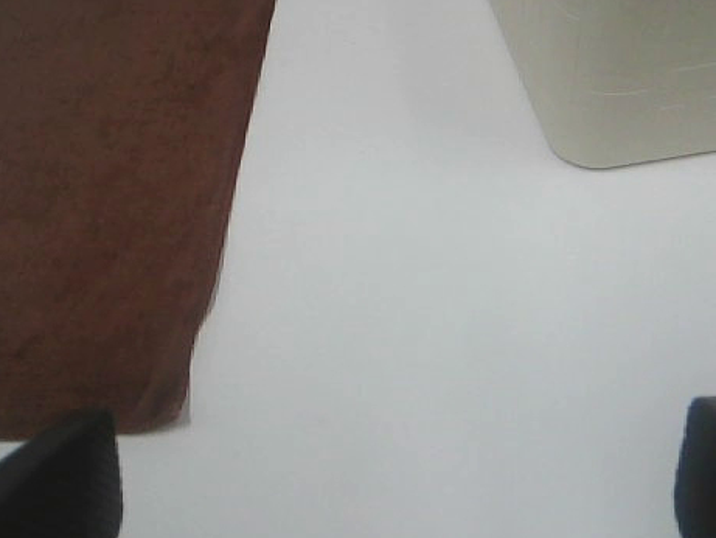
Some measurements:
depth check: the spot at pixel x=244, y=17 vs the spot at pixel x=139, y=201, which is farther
spot at pixel x=244, y=17
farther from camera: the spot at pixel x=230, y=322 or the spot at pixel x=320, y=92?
spot at pixel x=320, y=92
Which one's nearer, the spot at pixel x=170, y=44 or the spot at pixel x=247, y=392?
spot at pixel x=247, y=392
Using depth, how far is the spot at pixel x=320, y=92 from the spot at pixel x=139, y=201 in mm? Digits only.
150
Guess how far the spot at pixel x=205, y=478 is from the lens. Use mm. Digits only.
380
